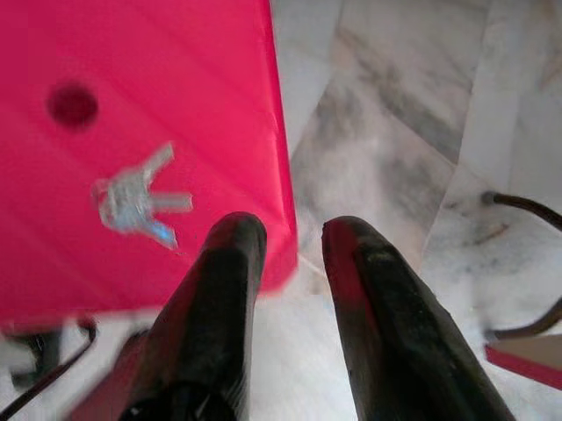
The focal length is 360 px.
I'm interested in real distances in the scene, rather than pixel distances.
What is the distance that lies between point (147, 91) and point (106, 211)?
0.276 ft

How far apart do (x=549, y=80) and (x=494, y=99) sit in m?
0.15

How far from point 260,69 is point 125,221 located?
5.50 inches

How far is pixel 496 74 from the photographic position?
78.1 centimetres

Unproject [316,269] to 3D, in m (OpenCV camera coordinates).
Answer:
(0.072, 0.124, 0.680)

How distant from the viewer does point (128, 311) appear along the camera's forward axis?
22.1 centimetres

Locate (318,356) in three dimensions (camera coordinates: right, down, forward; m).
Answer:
(0.074, 0.284, 0.661)

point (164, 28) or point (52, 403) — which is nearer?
point (164, 28)

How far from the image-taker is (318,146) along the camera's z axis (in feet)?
2.32

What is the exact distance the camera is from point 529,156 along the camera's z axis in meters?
0.76

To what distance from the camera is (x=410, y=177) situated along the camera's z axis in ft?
2.36

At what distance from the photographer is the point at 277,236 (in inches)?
9.82

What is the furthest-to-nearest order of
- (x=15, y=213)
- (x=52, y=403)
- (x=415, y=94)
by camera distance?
(x=415, y=94) > (x=52, y=403) > (x=15, y=213)

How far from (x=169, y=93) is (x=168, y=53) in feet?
0.10

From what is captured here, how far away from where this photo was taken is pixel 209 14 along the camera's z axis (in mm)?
254

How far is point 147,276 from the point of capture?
0.720 feet

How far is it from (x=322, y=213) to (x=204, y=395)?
62.7cm

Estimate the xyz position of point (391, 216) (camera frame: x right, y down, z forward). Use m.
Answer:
(0.223, 0.023, 0.705)

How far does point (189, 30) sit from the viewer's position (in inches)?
9.83

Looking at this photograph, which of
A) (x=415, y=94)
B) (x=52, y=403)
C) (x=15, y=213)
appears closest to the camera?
(x=15, y=213)

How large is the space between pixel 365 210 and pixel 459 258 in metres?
0.21

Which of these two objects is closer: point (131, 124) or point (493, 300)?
point (131, 124)

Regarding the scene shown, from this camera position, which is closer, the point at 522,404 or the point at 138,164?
the point at 138,164
